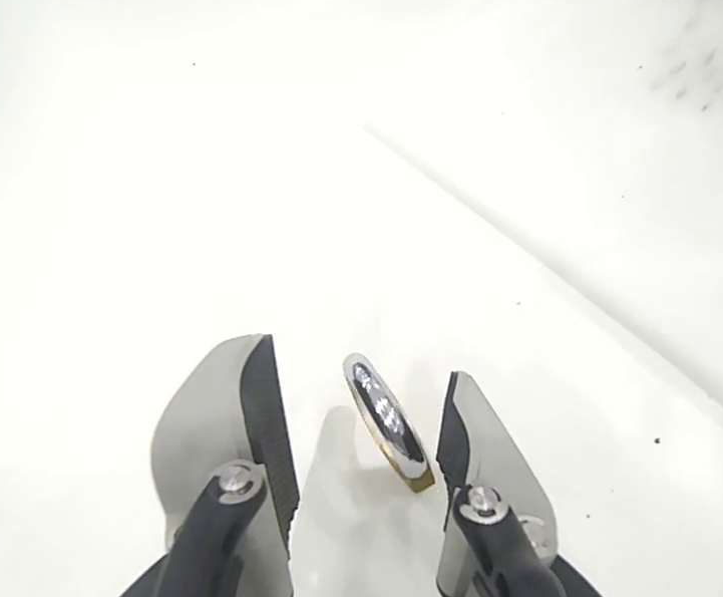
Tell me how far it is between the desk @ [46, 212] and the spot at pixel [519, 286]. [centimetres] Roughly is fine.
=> 21 cm
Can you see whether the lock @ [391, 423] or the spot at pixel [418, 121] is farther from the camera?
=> the spot at pixel [418, 121]
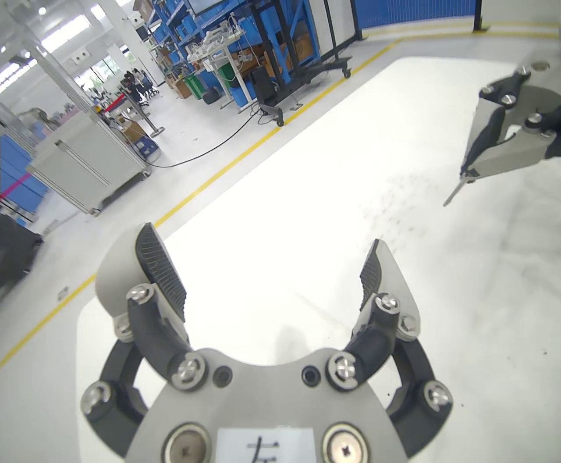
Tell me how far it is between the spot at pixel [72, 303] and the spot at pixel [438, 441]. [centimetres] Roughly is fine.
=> 246 cm
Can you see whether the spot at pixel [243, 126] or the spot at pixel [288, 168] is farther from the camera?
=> the spot at pixel [243, 126]
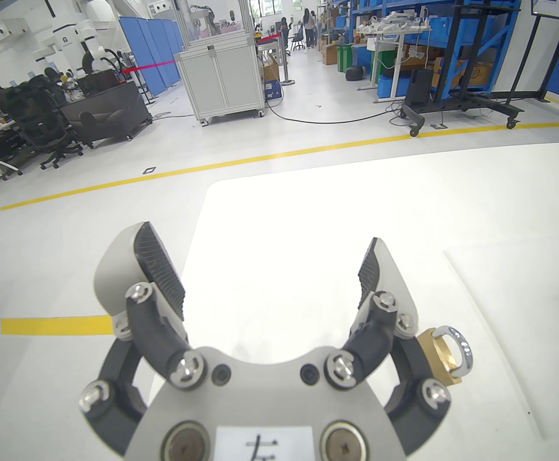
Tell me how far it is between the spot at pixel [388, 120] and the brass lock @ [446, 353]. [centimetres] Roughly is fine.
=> 269 cm
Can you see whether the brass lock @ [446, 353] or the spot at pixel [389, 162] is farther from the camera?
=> the spot at pixel [389, 162]
